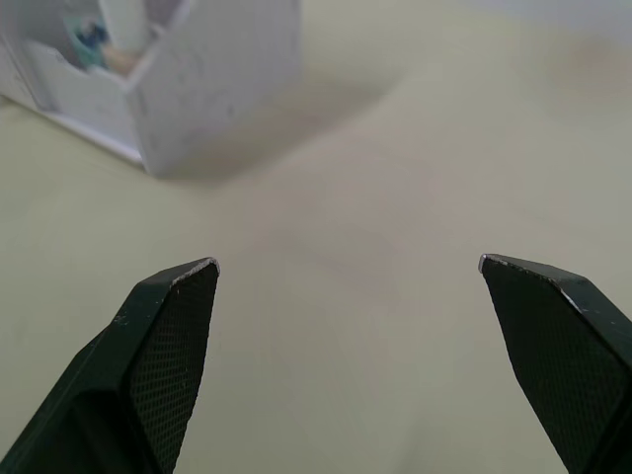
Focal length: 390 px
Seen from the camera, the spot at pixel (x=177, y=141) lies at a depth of 0.280 m.
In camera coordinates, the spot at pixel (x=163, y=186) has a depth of 0.271 m.
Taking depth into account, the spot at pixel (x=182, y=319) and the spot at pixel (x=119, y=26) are 0.224 m apart.
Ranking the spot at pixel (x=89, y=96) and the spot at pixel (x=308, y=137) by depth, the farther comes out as the spot at pixel (x=308, y=137).
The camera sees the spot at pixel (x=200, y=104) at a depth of 0.284 m.
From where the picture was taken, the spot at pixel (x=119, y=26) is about 0.226 m away.
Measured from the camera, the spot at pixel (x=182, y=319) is 0.075 m away.
